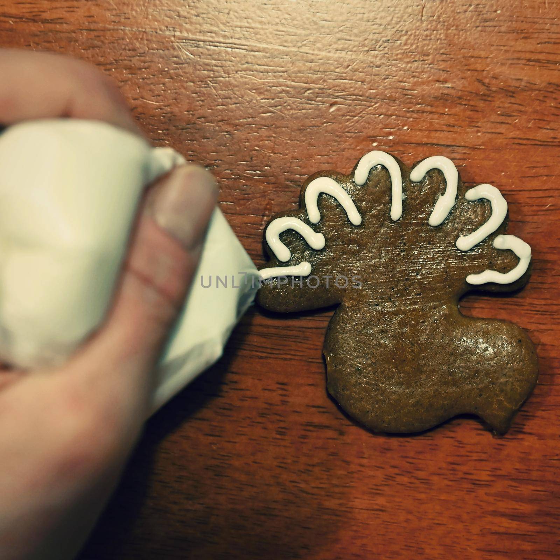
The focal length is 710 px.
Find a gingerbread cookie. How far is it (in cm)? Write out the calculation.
Position in the image: (405, 292)
Edge pixels: (326, 173), (497, 431)
Apparent size = √((497 − 326)² + (431 − 173)²) = 310 px
Physical size ≈ 8.1 cm
Distance = focal length × physical size / apparent size = 710 × 8.1 / 310 = 18.6 cm
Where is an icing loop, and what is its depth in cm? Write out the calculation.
Position in the image: (449, 188)
Edge pixels: (434, 155), (445, 219)
Apparent size = √((445 − 434)² + (219 − 155)²) = 65 px
Physical size ≈ 1.7 cm
Distance = focal length × physical size / apparent size = 710 × 1.7 / 65 = 18.6 cm
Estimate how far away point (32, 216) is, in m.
0.133
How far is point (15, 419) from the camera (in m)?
0.134
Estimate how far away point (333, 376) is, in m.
0.185
